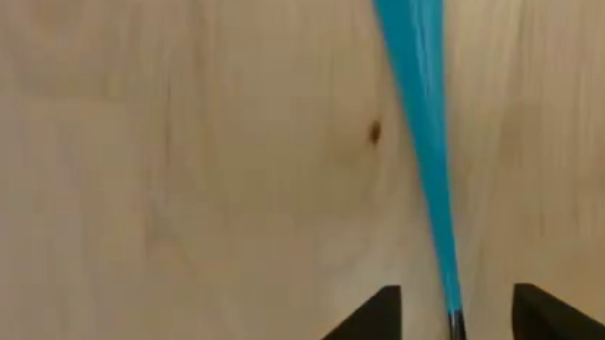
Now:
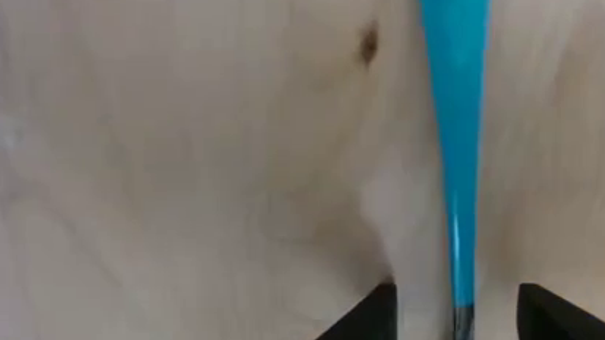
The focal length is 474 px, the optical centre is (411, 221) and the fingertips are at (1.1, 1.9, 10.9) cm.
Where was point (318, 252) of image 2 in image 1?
[349, 281]
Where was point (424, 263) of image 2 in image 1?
[423, 284]
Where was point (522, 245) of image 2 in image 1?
[496, 271]
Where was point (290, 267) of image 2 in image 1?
[331, 293]
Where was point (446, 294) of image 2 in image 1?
[442, 308]
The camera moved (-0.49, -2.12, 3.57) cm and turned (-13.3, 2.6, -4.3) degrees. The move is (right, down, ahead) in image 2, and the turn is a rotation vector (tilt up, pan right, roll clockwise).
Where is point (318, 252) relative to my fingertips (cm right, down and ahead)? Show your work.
In image 1: (349, 281)
Lens distortion: small
With the camera's turn undone = (349, 281) rotated by (13.3, -2.6, 4.3) degrees = (327, 165)
Parallax in y = 165 - 252 = -87 px
Pixels from centre = 165 - 221 = -56 px
Depth = (focal length * move down - pixels from centre * move ahead) / parallax = (474 * (-2.12) - (-56) * 3.57) / (-87) = (-1004.88 - (-199.92)) / (-87) = -804.96 / (-87) = 9.3 cm
Right of the camera = (x - centre x) * depth / focal length = (318 - 411) * 9.3 / 474 = -1.8 cm
Down from the camera = (y - centre y) * depth / focal length = (252 - 221) * 9.3 / 474 = 0.6 cm
From the fingertips = (right, down, depth) - fingertips = (-1.8, 0.6, 9.3) - (1.1, 1.9, 10.9) = (-2.9, -1.3, -1.6) cm
Between the fingers? maybe
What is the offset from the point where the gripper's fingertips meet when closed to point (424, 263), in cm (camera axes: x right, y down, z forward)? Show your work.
In image 1: (423, 284)
Lens distortion: small
With the camera's turn undone = (423, 284) rotated by (13.3, -2.6, 4.3) degrees = (401, 173)
Parallax in y = 173 - 263 = -90 px
Pixels from centre = 173 - 221 = -48 px
Depth = (focal length * move down - pixels from centre * move ahead) / parallax = (474 * (-2.12) - (-48) * 3.57) / (-90) = (-1004.88 - (-171.36)) / (-90) = -833.52 / (-90) = 9.3 cm
Right of the camera = (x - centre x) * depth / focal length = (424 - 411) * 9.3 / 474 = 0.3 cm
Down from the camera = (y - centre y) * depth / focal length = (263 - 221) * 9.3 / 474 = 0.8 cm
From the fingertips = (right, down, depth) - fingertips = (0.3, 0.8, 9.3) - (1.1, 1.9, 10.9) = (-0.8, -1.1, -1.6) cm
Between the fingers? maybe
